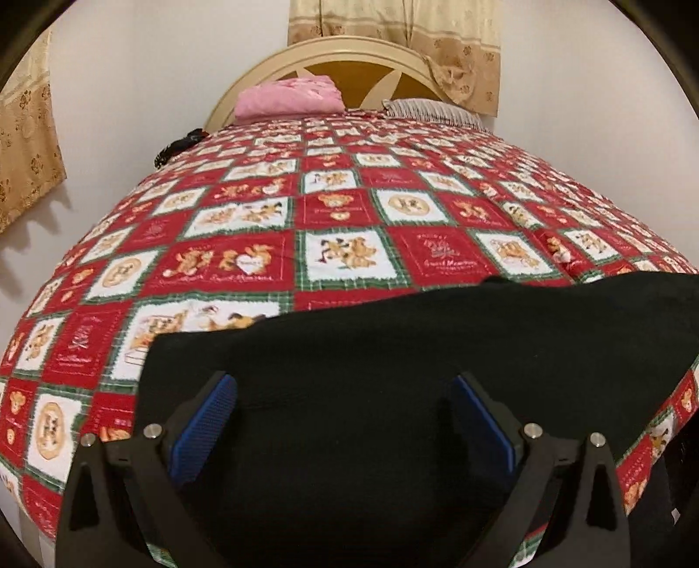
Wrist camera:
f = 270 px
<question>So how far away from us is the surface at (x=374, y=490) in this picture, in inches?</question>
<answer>Close to 3 in.</answer>
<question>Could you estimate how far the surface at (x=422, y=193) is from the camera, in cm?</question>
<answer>The camera is 33 cm from the surface at (x=422, y=193).</answer>
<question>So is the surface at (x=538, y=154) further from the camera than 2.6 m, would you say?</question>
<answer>nope</answer>
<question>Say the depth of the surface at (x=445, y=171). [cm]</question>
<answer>I'd estimate 42 cm.</answer>
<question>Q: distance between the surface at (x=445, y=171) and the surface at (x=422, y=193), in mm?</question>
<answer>About 154 mm apart.</answer>
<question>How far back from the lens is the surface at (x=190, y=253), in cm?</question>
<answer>Maybe 24 cm.</answer>
